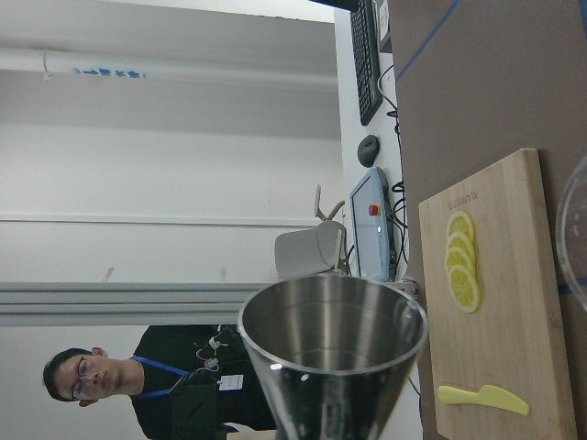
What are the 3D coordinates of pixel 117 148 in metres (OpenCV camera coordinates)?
(-1.084, -0.459, 2.625)

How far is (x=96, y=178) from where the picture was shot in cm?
256.9

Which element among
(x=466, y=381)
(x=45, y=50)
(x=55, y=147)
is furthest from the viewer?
(x=55, y=147)

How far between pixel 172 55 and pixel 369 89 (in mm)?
1690

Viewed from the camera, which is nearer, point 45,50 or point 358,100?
point 358,100

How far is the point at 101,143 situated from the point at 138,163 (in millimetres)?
257

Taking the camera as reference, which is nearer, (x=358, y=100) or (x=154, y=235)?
(x=358, y=100)

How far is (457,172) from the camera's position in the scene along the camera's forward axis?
1.912 feet

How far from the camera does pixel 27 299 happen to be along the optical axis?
59.3cm

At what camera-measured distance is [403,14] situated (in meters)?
0.764

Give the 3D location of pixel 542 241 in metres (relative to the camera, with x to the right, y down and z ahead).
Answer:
(0.241, 0.018, 0.413)

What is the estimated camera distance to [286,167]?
278.6 centimetres

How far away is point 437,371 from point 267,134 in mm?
2381

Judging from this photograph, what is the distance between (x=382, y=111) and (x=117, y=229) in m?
1.929

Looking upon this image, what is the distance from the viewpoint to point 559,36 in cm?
40.8

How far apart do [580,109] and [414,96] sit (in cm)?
35.4

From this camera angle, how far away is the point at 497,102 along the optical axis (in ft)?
1.641

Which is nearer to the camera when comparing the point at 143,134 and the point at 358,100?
the point at 358,100

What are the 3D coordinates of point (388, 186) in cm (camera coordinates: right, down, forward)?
(23.6, -9.0, 106.8)

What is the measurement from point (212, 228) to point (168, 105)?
846mm

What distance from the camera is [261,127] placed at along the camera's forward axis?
280.9 centimetres

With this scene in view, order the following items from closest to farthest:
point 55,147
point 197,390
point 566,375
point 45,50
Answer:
1. point 566,375
2. point 197,390
3. point 45,50
4. point 55,147

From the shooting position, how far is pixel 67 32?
7.601 ft
